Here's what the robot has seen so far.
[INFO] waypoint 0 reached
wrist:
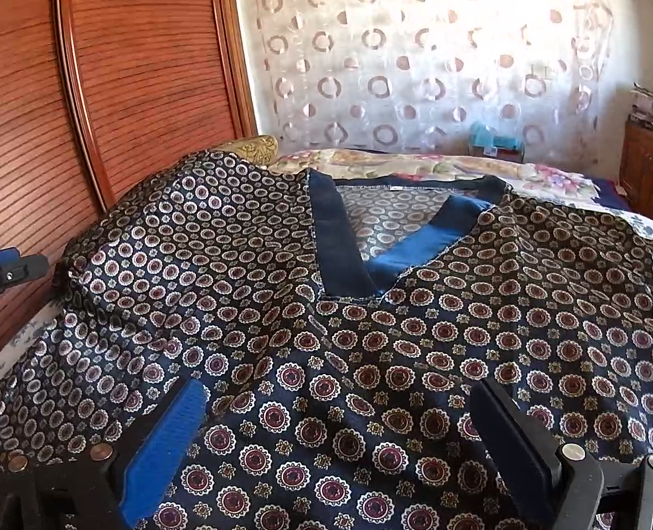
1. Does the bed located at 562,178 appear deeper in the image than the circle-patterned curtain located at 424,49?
No
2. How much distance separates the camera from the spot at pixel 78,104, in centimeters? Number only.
62.7
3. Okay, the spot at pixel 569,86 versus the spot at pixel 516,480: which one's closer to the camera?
spot at pixel 516,480
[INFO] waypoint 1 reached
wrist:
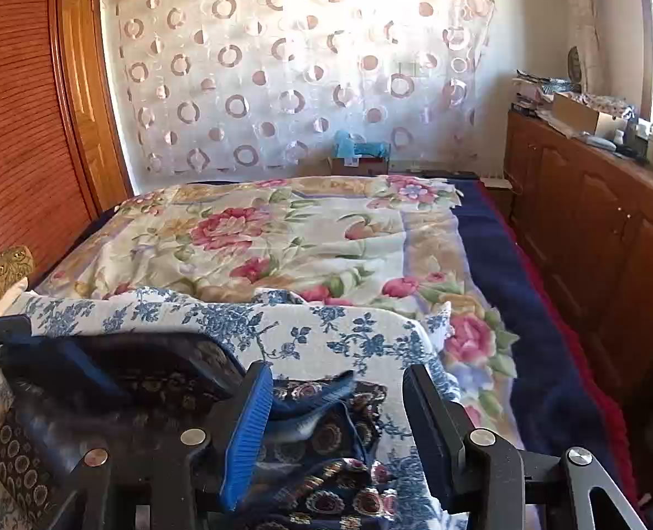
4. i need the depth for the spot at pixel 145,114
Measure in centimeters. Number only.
166.6
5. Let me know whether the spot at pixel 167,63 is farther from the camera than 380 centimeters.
No
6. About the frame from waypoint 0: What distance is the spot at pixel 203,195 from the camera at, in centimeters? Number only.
33.2
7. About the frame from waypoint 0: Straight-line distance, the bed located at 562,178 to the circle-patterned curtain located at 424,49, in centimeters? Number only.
109.6
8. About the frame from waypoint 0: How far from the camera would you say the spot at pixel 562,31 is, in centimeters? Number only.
119.5
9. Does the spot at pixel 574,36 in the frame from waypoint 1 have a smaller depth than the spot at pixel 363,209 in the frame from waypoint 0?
No
